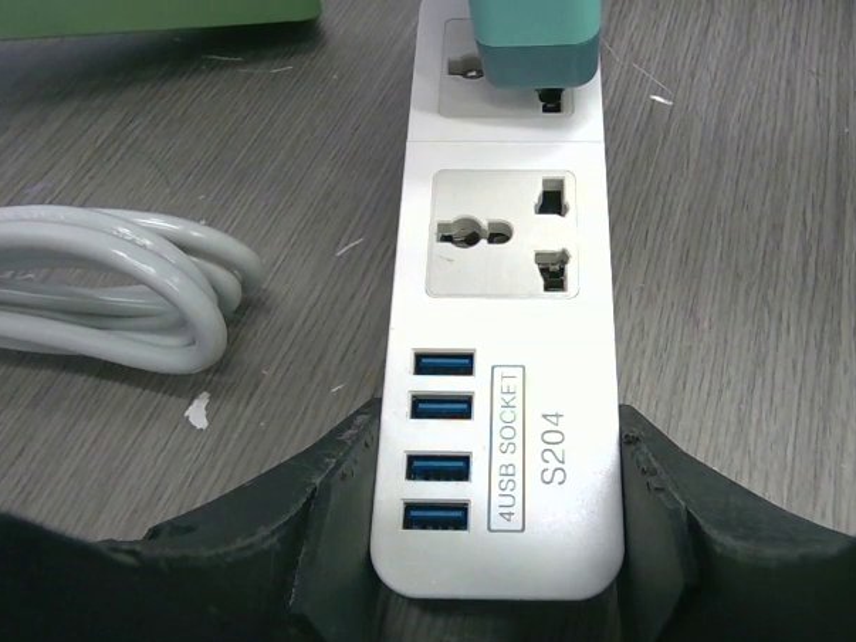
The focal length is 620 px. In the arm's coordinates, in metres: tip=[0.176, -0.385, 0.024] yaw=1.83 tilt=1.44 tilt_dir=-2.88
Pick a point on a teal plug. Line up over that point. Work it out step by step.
Teal plug: at (535, 34)
Spot straight below the gripper: (498, 418)
Gap right in the image ~ 0.011 m
Gap up in the image ~ 0.060 m
Image right, in the arm's axes = (cos(yaw), sin(yaw)) = (cos(1.83), sin(1.83)) = (-0.256, 0.967)
Image up, in the arm's axes = (-sin(yaw), cos(yaw)) = (-0.967, -0.256)
Move = gap right * image right + gap up * image up = 0.011 * (-0.256, 0.967) + 0.060 * (-0.967, -0.256) = (-0.061, -0.005) m
Target = tip + move = (0.176, -0.385) + (-0.061, -0.005) = (0.115, -0.390) m
Length of the move = sqrt((-0.061)**2 + (-0.005)**2) = 0.061 m
Lined up before moving (within 0.02 m)? 0.061 >= 0.02, so no
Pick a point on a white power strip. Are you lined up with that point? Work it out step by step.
White power strip: at (497, 486)
Spot straight below the gripper: (498, 418)
Gap right in the image ~ 0.001 m
Gap up in the image ~ -0.024 m
Image right, in the arm's axes = (cos(yaw), sin(yaw)) = (cos(1.83), sin(1.83)) = (-0.256, 0.967)
Image up, in the arm's axes = (-sin(yaw), cos(yaw)) = (-0.967, -0.256)
Move = gap right * image right + gap up * image up = 0.001 * (-0.256, 0.967) + (-0.024) * (-0.967, -0.256) = (0.023, 0.007) m
Target = tip + move = (0.176, -0.385) + (0.023, 0.007) = (0.199, -0.378) m
Length of the move = sqrt(0.023**2 + 0.007**2) = 0.024 m
Lined up (within 0.02 m)? 0.024 >= 0.02, so no
